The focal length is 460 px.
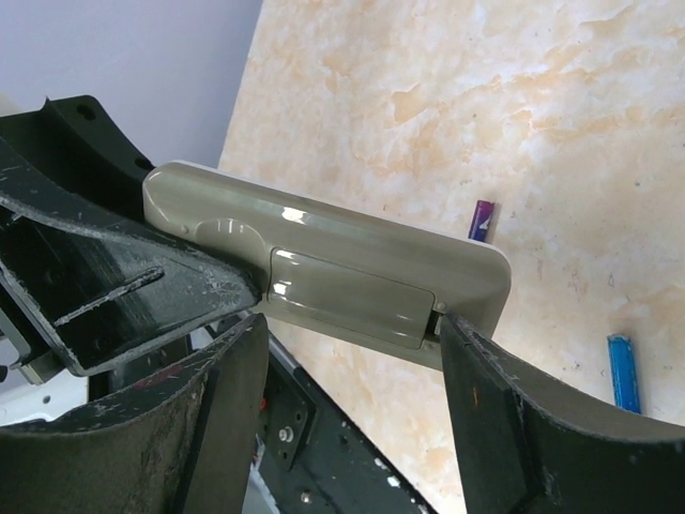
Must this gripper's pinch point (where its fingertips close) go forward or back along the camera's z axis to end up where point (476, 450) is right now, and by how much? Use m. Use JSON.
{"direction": "back", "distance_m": 0.047}

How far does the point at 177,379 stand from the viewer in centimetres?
9.3

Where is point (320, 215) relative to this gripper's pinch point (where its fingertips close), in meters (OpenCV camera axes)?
(-0.011, -0.035, 0.003)

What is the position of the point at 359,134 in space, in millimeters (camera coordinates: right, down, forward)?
(15, -106, 400)

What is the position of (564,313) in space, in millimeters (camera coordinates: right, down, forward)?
(120, 30, 242)

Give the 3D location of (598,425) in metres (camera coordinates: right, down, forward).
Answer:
(0.037, 0.024, 0.064)

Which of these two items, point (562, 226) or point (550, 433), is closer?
point (550, 433)

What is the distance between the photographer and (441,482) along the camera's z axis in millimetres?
290

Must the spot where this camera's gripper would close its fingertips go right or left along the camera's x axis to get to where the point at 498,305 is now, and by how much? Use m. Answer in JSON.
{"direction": "right", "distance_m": 0.045}

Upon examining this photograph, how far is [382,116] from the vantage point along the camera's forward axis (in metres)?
0.38

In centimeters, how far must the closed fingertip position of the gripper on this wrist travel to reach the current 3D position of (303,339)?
28.5

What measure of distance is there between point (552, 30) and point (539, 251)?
5.19 inches

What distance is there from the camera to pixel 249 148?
559mm

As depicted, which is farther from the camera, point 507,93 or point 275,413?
point 275,413

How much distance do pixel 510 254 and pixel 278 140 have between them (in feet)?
1.04

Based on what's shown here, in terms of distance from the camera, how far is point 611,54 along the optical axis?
23.8 cm

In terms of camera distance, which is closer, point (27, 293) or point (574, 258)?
point (27, 293)

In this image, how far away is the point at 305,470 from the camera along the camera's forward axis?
0.39 metres

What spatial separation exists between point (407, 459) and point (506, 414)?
0.26 meters

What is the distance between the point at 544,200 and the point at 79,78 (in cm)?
54.7

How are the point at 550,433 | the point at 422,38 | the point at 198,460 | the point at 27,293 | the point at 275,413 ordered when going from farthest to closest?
the point at 275,413 → the point at 422,38 → the point at 27,293 → the point at 198,460 → the point at 550,433

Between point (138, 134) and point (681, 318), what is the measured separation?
61.4 cm

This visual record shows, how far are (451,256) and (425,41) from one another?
0.27 meters

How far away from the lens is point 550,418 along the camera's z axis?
6.8cm

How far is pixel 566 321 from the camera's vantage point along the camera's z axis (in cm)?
24.1

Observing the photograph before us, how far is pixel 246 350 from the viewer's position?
0.12m

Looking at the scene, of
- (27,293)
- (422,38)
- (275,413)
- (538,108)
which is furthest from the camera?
(275,413)
